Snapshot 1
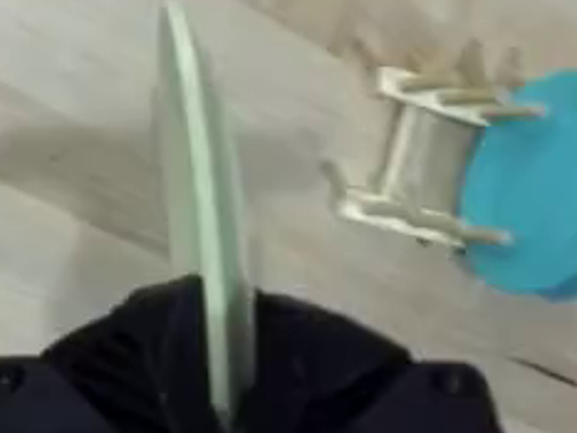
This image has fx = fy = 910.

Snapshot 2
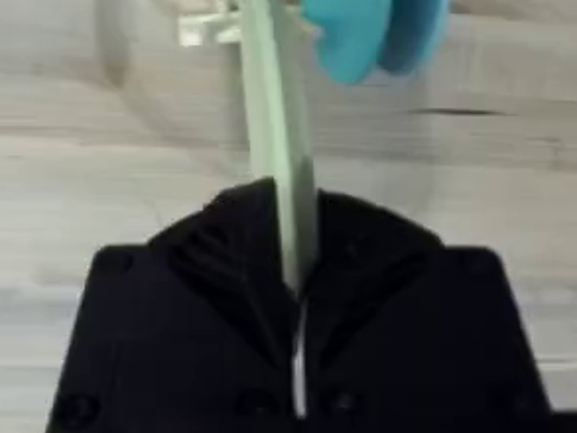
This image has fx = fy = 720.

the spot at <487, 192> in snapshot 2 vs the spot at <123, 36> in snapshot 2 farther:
the spot at <487, 192> in snapshot 2
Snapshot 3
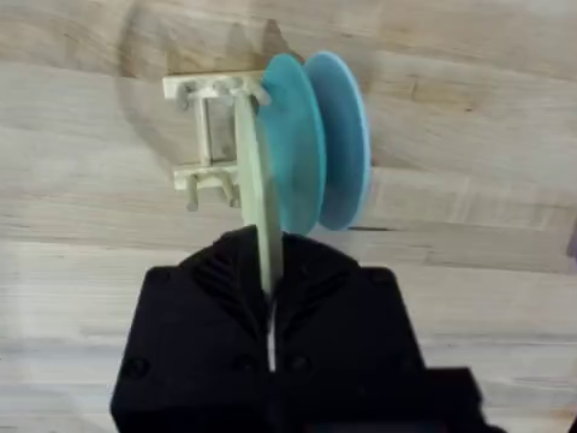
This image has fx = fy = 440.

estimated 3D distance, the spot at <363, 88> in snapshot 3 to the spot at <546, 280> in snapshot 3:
0.291 meters
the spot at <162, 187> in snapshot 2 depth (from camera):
0.422 meters
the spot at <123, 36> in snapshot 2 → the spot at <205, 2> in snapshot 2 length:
0.049 meters
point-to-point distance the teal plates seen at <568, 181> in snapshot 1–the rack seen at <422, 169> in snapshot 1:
0.089 meters
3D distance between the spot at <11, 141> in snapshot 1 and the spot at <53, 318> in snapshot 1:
0.091 meters
